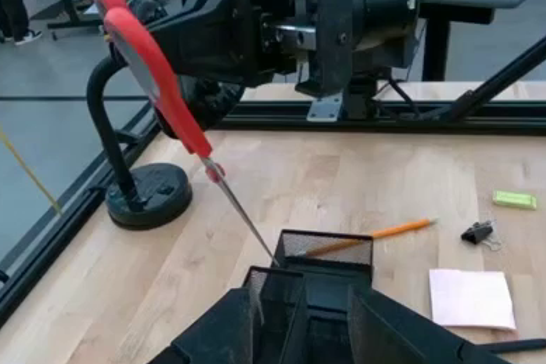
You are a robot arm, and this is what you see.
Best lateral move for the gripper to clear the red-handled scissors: right.
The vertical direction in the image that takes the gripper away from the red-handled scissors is down.
